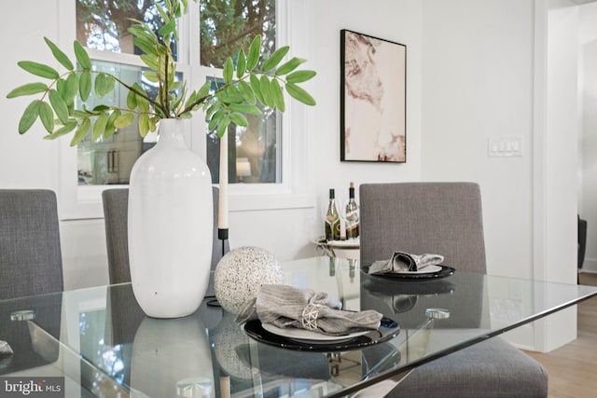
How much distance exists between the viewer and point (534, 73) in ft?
10.4

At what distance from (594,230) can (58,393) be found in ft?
20.7

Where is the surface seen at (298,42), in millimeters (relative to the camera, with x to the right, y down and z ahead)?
(3, -866, 3002)

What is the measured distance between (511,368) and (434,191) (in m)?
0.69

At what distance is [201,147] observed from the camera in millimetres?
2627

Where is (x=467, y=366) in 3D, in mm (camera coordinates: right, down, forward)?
(455, 451, 1459)

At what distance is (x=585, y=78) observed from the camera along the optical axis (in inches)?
239

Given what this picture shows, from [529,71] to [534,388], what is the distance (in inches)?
90.5

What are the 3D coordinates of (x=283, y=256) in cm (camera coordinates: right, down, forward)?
(-8, 31, 296)

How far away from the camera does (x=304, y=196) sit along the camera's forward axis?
119 inches

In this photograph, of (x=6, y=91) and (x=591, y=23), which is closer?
(x=6, y=91)

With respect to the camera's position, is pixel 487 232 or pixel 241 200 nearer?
pixel 241 200

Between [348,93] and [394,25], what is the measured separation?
2.23 feet

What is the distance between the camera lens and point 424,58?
3736 millimetres

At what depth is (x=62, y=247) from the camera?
2.18 m

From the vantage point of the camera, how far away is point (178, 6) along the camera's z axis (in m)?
1.08

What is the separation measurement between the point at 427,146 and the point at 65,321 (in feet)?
9.95

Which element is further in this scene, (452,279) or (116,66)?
(116,66)

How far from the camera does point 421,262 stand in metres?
1.48

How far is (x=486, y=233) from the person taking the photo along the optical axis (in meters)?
3.42

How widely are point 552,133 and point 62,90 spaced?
9.64ft

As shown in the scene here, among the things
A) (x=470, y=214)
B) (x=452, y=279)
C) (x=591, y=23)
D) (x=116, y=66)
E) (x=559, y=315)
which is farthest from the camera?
(x=591, y=23)

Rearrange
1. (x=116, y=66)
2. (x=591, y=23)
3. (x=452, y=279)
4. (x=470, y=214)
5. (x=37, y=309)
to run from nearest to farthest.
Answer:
1. (x=37, y=309)
2. (x=452, y=279)
3. (x=470, y=214)
4. (x=116, y=66)
5. (x=591, y=23)
